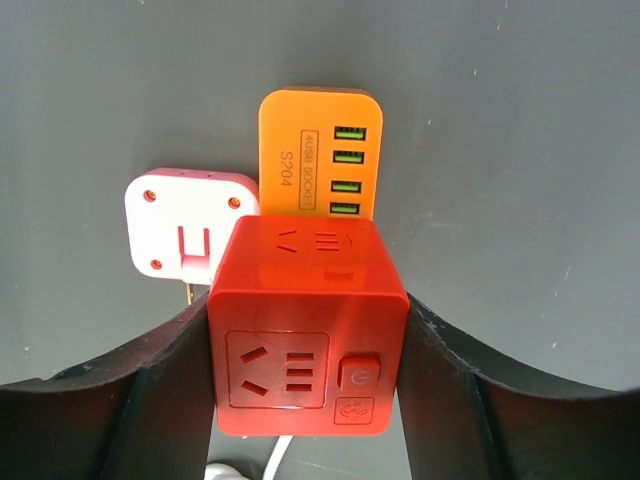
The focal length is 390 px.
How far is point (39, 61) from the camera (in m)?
0.174
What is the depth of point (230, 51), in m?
0.171
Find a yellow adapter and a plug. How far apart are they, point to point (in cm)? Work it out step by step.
Yellow adapter: pixel (321, 134), depth: about 15.6 cm
Plug: pixel (307, 304), depth: about 11.2 cm
Difference across the image: about 6.1 cm
Depth difference = 15.6 - 11.2 = 4.4 cm
Distance = sqrt(difference across the image^2 + depth difference^2) = sqrt(6.1^2 + 4.4^2) = 7.5 cm
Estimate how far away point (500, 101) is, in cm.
17.7
